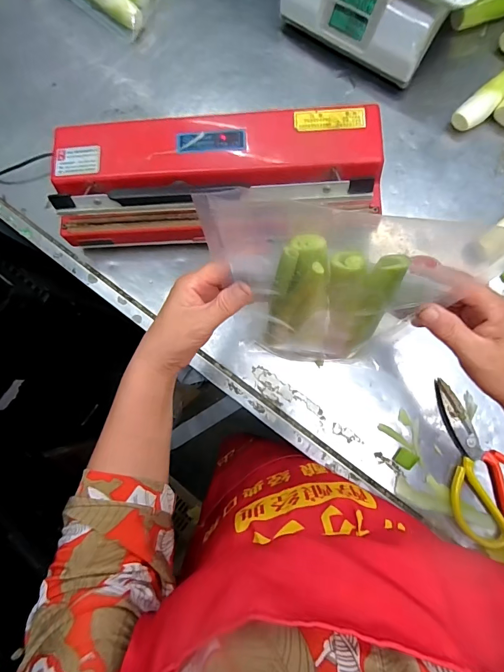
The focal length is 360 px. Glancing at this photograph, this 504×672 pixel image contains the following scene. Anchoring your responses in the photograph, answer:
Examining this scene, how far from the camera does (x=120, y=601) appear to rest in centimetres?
26.9

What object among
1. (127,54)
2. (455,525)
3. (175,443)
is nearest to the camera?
(455,525)

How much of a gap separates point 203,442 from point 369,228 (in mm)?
977

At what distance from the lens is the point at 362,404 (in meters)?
0.486

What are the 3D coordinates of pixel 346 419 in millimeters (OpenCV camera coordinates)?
(126, 110, 484)

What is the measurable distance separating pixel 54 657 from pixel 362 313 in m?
0.331

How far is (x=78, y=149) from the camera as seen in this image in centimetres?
48.3

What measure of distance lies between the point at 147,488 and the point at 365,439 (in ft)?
0.942

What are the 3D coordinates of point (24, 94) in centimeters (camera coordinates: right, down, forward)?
(-38.4, -40.7, 61.4)

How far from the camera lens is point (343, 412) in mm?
485

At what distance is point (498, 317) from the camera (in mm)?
283

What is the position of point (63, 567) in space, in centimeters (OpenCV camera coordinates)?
(-14.4, 17.7, 27.8)

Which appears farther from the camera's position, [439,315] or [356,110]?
[356,110]

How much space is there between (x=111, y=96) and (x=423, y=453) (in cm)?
71.8

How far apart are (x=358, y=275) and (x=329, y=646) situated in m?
0.223

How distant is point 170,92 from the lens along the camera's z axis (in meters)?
0.588

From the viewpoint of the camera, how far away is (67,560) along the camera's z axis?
28.2cm

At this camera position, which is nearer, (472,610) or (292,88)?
(472,610)

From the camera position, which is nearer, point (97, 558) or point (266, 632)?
point (266, 632)

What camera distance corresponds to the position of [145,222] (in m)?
0.506

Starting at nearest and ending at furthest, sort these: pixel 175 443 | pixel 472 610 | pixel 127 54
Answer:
pixel 472 610
pixel 127 54
pixel 175 443

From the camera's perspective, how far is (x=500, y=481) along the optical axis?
1.471 ft

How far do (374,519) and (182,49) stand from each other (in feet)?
2.396
